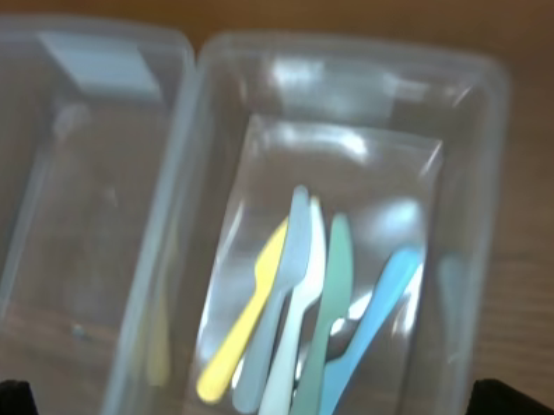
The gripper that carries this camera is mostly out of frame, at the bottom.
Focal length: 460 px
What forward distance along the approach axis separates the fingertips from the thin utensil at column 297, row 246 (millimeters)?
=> Roughly 245 millimeters.
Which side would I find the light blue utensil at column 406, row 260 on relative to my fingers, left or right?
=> For the light blue utensil at column 406, row 260, it's right.
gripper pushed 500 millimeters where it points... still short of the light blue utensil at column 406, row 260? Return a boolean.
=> false
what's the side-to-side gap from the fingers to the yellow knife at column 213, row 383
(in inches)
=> Something like 1.0 inches to the left.
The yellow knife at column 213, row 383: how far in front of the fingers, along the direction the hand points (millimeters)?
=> 199 millimeters from the fingertips.
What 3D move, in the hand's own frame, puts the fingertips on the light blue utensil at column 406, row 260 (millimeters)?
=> You'd move 117 millimeters to the right, 85 millimeters down and 223 millimeters forward.
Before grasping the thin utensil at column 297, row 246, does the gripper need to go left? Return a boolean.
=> false
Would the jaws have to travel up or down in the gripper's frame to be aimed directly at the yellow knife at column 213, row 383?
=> For pointing at the yellow knife at column 213, row 383, the required vertical shift in the gripper's frame is down.
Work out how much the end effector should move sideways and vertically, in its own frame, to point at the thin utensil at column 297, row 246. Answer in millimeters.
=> To line the gripper up with the thin utensil at column 297, row 246 in its own frame, it should move 39 millimeters to the right and 85 millimeters down.
